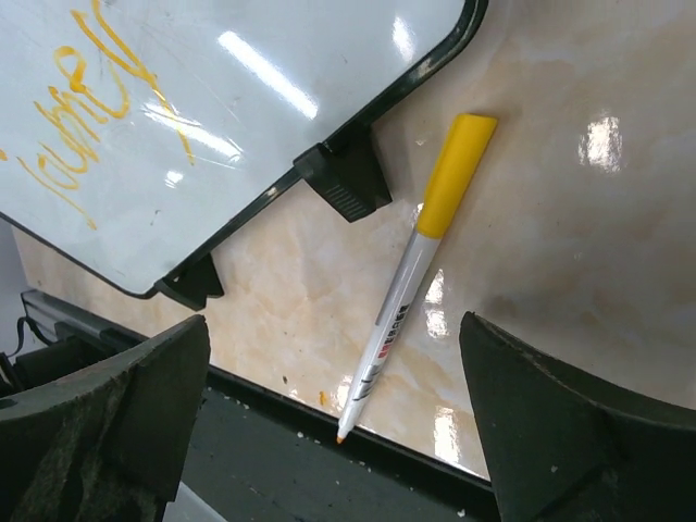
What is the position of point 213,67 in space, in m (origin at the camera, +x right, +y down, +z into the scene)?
(-0.044, -0.065, 0.140)

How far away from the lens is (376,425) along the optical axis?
0.677ft

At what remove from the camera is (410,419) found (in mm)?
191

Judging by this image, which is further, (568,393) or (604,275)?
(604,275)

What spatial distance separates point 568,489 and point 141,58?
0.17m

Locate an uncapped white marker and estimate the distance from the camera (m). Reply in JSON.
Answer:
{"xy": [415, 266], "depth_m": 0.160}

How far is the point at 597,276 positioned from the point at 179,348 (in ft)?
0.40

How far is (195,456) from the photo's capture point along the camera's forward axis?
0.35 metres

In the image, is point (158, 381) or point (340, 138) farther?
point (340, 138)

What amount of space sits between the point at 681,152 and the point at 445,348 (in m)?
0.10

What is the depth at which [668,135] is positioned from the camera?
10.7 cm

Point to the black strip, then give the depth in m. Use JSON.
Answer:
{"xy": [273, 458], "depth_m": 0.274}

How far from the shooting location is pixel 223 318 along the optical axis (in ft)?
0.91

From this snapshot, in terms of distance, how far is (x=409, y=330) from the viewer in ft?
0.59

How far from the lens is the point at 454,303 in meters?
0.16

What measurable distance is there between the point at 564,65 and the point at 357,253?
0.338 feet

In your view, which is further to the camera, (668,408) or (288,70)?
(288,70)

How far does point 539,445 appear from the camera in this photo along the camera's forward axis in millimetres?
93

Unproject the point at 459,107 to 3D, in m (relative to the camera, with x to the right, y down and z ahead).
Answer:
(0.037, -0.052, 0.141)
